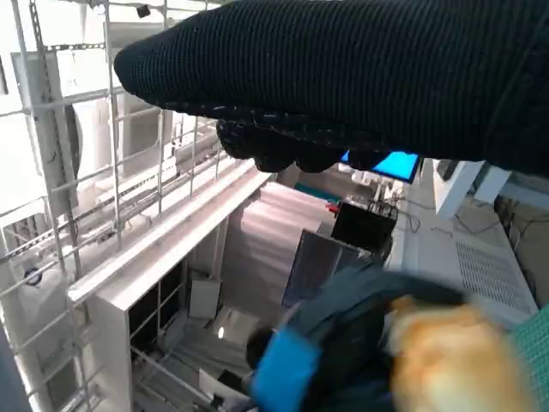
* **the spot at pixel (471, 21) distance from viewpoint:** 6 cm
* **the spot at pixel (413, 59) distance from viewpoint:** 6 cm
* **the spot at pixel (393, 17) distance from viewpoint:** 7 cm
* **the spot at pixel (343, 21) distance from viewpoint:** 7 cm
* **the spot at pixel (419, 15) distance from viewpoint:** 6 cm
